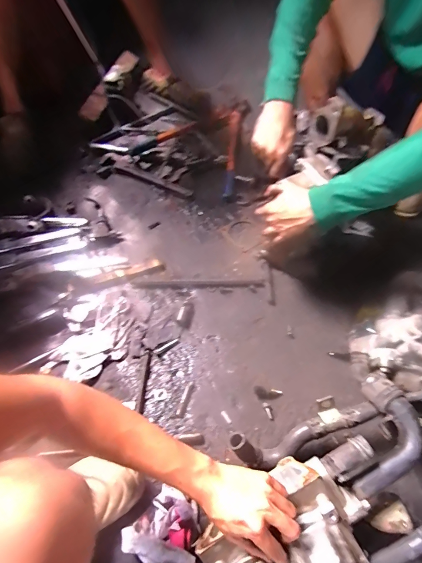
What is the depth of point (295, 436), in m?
0.556
